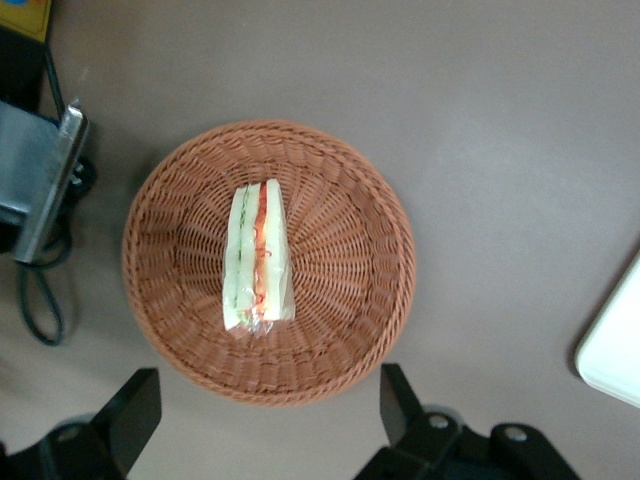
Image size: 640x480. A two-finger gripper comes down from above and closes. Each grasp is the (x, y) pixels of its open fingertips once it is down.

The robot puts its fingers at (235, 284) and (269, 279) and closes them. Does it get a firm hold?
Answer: No

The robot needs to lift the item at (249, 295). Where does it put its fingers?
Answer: [[214, 288], [290, 275]]

